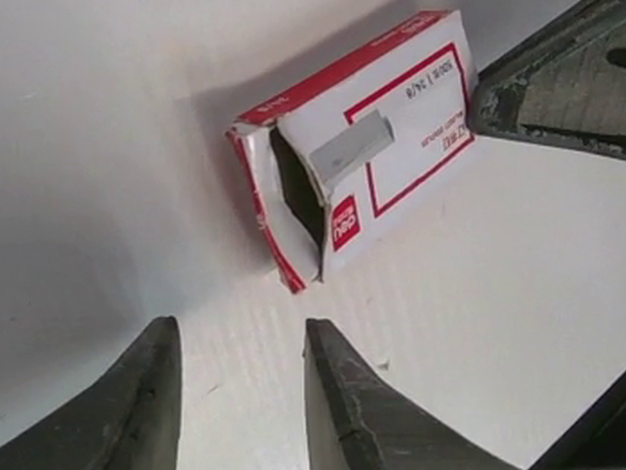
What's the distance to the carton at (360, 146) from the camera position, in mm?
173
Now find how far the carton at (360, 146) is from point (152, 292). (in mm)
56
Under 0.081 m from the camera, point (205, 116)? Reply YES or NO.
NO
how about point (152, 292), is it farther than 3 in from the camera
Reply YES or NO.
YES
